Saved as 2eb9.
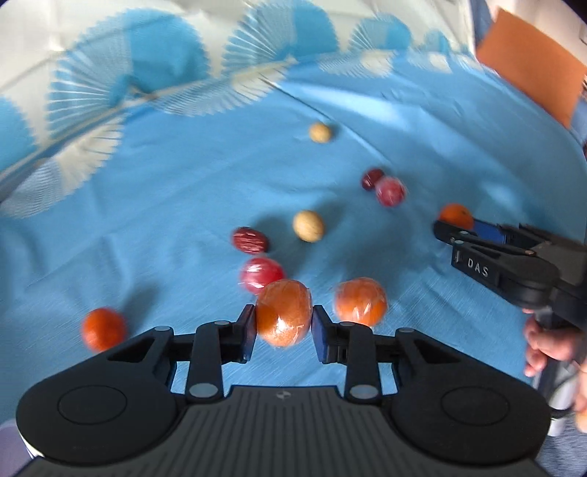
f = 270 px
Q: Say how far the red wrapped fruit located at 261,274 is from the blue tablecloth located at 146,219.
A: ~141 millimeters.
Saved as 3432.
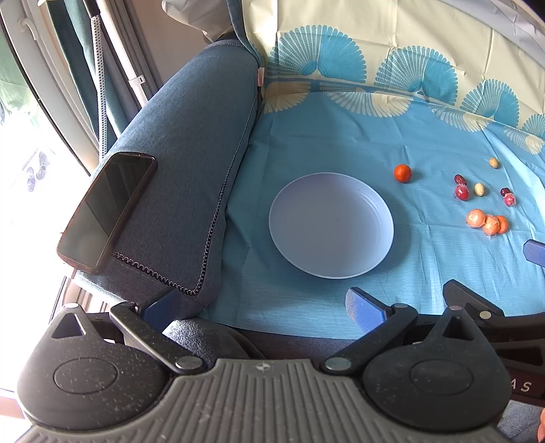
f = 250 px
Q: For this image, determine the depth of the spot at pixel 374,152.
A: ~494 millimeters.
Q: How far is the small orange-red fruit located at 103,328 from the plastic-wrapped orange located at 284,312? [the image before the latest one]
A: ~150 millimeters.
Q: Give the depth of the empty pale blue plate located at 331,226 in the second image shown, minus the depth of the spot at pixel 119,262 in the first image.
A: 176 millimeters.
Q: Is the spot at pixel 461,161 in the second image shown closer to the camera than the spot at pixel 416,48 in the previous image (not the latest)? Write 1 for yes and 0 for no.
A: 1
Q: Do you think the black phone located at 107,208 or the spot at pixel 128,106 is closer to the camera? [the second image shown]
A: The black phone located at 107,208.
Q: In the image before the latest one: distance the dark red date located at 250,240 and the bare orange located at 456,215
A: ~187 millimeters.
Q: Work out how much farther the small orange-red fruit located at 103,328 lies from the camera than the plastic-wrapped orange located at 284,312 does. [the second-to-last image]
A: ~38 millimeters.
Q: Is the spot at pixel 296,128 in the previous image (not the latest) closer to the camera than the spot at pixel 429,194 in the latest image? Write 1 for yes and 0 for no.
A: 1
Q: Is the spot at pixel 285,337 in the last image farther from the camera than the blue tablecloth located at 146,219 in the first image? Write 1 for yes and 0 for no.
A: 1
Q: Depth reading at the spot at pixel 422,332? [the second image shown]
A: ~79 millimeters.
